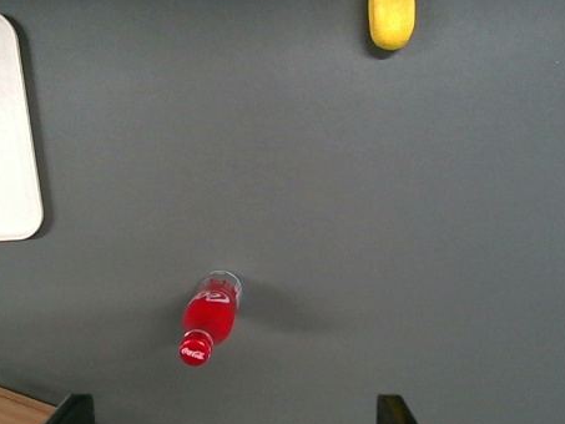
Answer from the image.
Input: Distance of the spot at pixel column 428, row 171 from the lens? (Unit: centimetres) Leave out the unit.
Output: 59.3
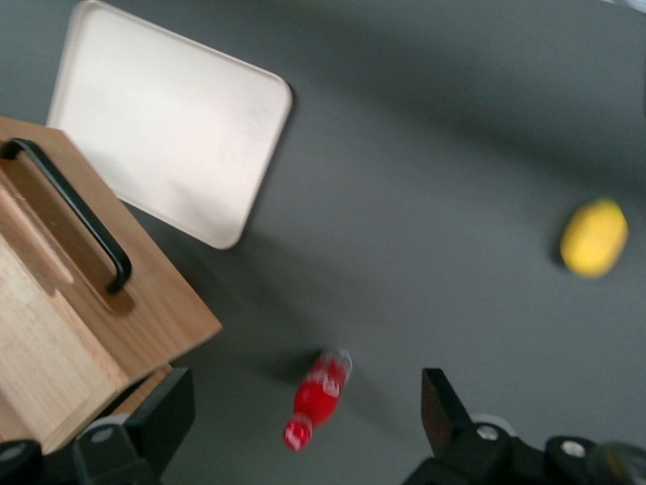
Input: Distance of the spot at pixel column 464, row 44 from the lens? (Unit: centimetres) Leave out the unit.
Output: 49.3
